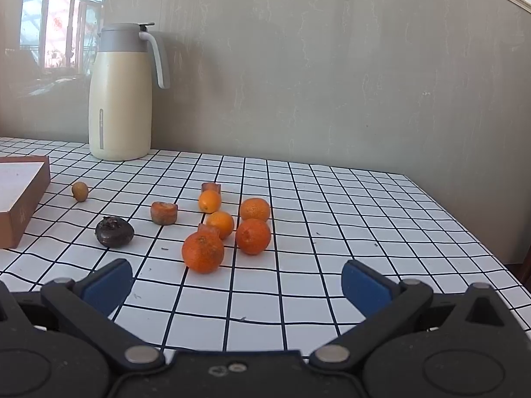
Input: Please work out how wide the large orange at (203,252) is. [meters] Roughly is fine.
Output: around 0.05 m
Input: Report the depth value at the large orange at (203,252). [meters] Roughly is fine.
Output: around 0.31 m
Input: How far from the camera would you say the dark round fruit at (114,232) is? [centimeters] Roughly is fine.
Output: around 34 cm
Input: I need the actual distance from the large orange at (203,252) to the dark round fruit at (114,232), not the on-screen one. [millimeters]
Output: around 109 mm
